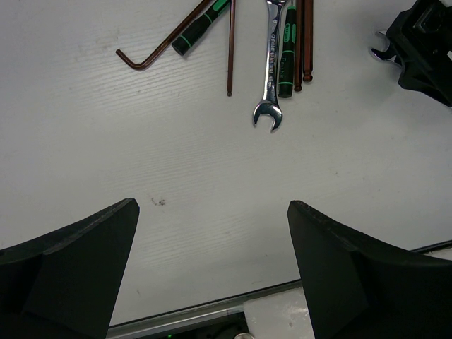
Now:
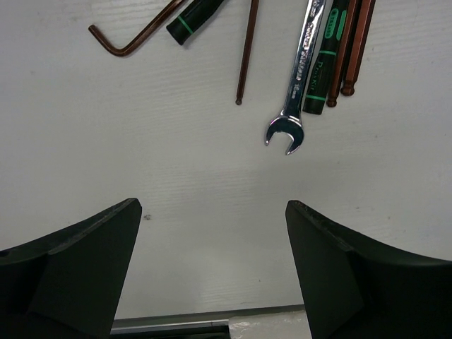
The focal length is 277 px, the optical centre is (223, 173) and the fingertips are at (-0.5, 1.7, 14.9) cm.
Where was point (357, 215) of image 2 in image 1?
[337, 179]
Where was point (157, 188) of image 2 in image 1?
[168, 173]
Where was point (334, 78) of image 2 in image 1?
[296, 69]
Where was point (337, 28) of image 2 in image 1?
[291, 35]
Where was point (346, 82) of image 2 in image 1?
[305, 71]
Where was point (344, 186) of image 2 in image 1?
[321, 154]
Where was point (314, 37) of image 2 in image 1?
[277, 43]
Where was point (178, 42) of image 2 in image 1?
[180, 53]
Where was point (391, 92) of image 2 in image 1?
[339, 77]
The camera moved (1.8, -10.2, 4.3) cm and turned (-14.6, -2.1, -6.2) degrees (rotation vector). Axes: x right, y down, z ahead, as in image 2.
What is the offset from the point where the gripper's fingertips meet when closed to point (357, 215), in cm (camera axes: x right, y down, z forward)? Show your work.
Match in image 1: (337, 179)
Lens distortion: small
Corrected for the turn = (337, 179) rotated by (14.6, 2.1, 6.2) degrees = (354, 120)
Shift in y = 120 - 215 = -95 px
Pixels from centre = 120 - 173 = -53 px
Depth = (focal length × move down - pixels from centre × move ahead) / shift = (277 × (-10.2) - (-53) × 4.3) / (-95) = (-2825.4 - (-227.9)) / (-95) = -2597.5 / (-95) = 27.3 cm
Right of the camera = (x - centre x) × depth / focal length = (357 - 223) × 27.3 / 277 = 13.2 cm
Down from the camera = (y - centre y) × depth / focal length = (215 - 173) × 27.3 / 277 = 4.1 cm
From the fingertips = (right, down, depth) - fingertips = (13.2, 4.1, 27.3) - (-0.5, 1.7, 14.9) = (13.7, 2.4, 12.4) cm
Between the fingers? no
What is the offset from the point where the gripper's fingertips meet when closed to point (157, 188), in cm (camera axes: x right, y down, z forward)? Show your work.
Match in image 1: (168, 173)
Lens distortion: small
Corrected for the turn = (168, 173) rotated by (14.6, 2.1, 6.2) degrees = (181, 96)
Shift in y = 96 - 188 = -92 px
Pixels from centre = 96 - 173 = -77 px
Depth = (focal length × move down - pixels from centre × move ahead) / shift = (277 × (-10.2) - (-77) × 4.3) / (-92) = (-2825.4 - (-331.1)) / (-92) = -2494.3 / (-92) = 27.1 cm
Right of the camera = (x - centre x) × depth / focal length = (157 - 223) × 27.1 / 277 = -6.5 cm
Down from the camera = (y - centre y) × depth / focal length = (188 - 173) × 27.1 / 277 = 1.5 cm
From the fingertips = (right, down, depth) - fingertips = (-6.5, 1.5, 27.1) - (-0.5, 1.7, 14.9) = (-6.0, -0.2, 12.2) cm
Between the fingers? no
